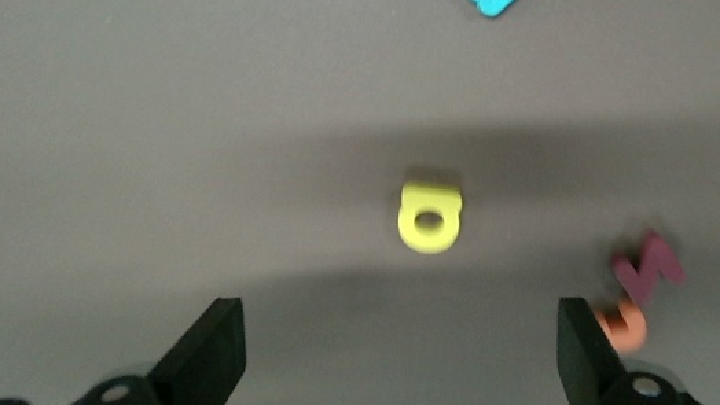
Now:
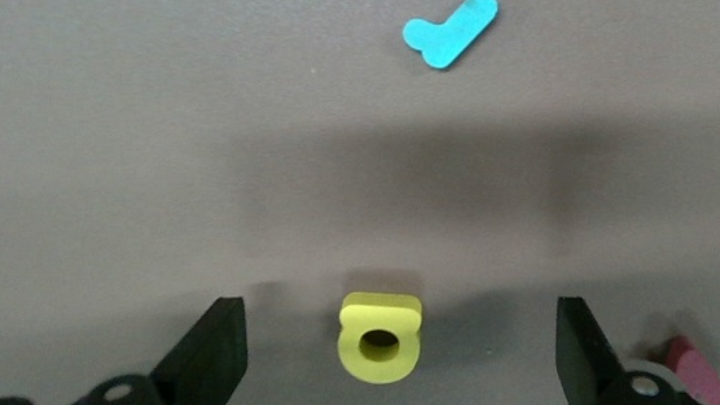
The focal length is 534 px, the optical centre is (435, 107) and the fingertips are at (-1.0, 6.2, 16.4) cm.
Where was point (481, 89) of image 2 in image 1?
[519, 35]
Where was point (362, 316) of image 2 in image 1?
[417, 198]
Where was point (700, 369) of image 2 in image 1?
[663, 253]
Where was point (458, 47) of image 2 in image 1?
[505, 1]
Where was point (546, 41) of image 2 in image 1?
[570, 1]
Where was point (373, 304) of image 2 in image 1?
[426, 189]
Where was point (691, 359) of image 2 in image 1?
[658, 245]
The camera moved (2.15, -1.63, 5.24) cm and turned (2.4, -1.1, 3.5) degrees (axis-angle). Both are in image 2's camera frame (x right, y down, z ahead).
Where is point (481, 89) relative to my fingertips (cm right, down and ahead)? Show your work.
Same point in image 1: (519, 35)
Lens distortion: small
With the camera's turn undone = (519, 35) rotated by (-2.4, 1.1, -3.5) degrees = (525, 52)
Parallax in x = 525 - 481 = 44 px
Pixels from centre = 525 - 435 = 90 px
Depth = (focal length × move right - pixels from centre × move ahead) / parallax = (534 × 2.15 - 90 × 5.24) / 44 = (1148.1 - 471.6) / 44 = 676.5 / 44 = 15.4 cm
Right of the camera = (x - centre x) × depth / focal length = (481 - 435) × 15.4 / 534 = 1.3 cm
Down from the camera = (y - centre y) × depth / focal length = (89 - 107) × 15.4 / 534 = -0.5 cm
Offset = (right, down, depth) - fingertips = (1.3, -0.5, 15.4) - (-1.0, 6.2, 16.4) = (2.3, -6.7, -1.0) cm
Would closing now pinch that exact spot? no
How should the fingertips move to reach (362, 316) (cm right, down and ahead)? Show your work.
Same point in image 1: (417, 198)
Lens distortion: small
With the camera's turn undone = (417, 198) rotated by (-2.4, 1.1, -3.5) degrees = (433, 222)
Parallax in y = 222 - 316 = -94 px
Pixels from centre = 222 - 107 = 115 px
Depth = (focal length × move down - pixels from centre × move ahead) / parallax = (534 × (-1.63) - 115 × 5.24) / (-94) = (-870.42 - 602.6) / (-94) = -1473.02 / (-94) = 15.7 cm
Right of the camera = (x - centre x) × depth / focal length = (362 - 435) × 15.7 / 534 = -2.1 cm
Down from the camera = (y - centre y) × depth / focal length = (316 - 107) × 15.7 / 534 = 6.1 cm
Offset = (right, down, depth) - fingertips = (-2.1, 6.1, 15.7) - (-1.0, 6.2, 16.4) = (-1.1, -0.1, -0.7) cm
Would closing now pinch that exact spot? yes
